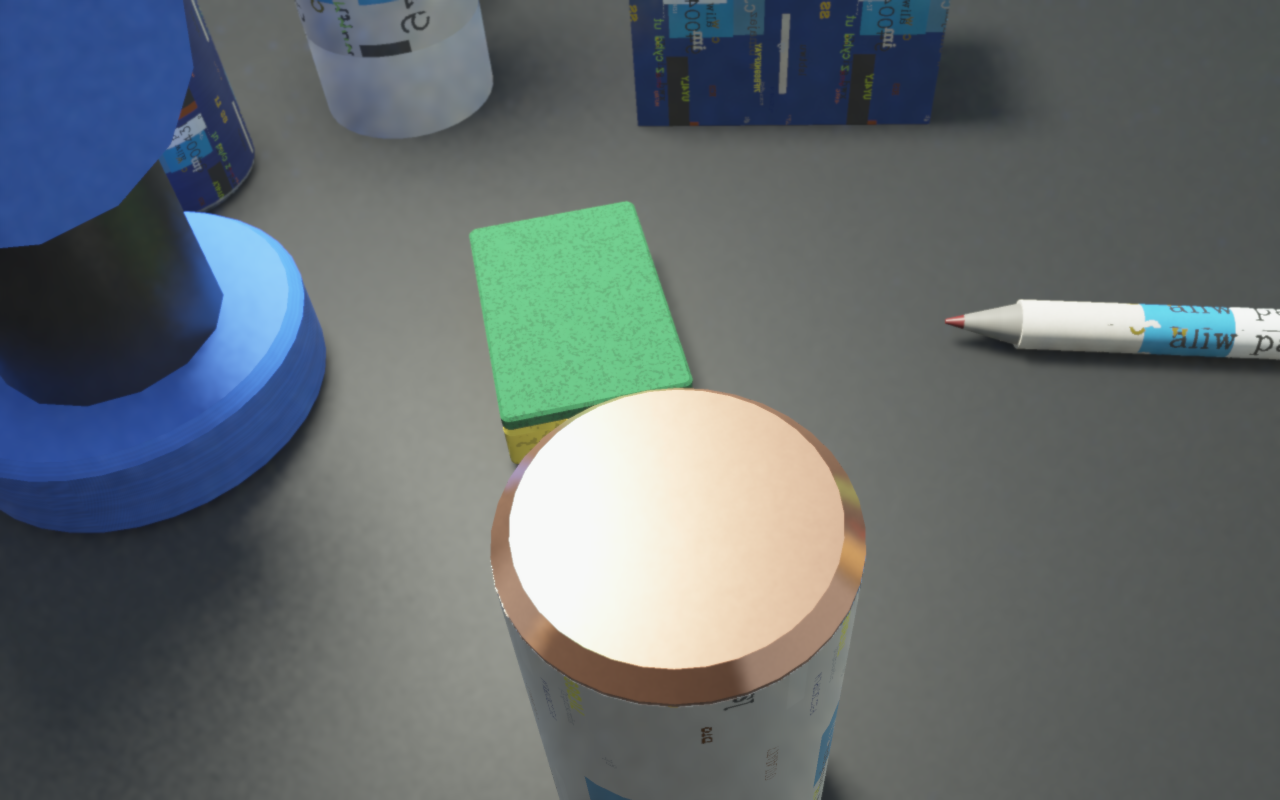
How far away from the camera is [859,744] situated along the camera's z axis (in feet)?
0.93

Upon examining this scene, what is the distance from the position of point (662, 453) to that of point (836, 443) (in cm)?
16.5

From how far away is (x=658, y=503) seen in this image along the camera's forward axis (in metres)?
0.19

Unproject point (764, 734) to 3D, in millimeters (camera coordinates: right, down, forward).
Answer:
(21, 57, 185)

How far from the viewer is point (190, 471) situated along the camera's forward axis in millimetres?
332

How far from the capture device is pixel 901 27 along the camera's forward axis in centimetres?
42.5

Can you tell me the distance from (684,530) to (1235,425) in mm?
244

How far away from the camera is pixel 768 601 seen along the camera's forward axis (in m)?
0.17

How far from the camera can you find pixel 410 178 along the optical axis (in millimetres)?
455

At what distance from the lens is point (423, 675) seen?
304 mm

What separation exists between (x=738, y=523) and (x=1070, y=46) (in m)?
0.40

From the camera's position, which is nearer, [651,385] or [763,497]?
[763,497]

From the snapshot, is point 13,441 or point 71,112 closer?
point 71,112

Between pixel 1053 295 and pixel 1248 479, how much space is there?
92mm

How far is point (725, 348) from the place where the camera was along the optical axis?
380mm

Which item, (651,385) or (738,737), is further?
(651,385)

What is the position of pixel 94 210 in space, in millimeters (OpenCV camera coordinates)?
(-140, -49, 276)
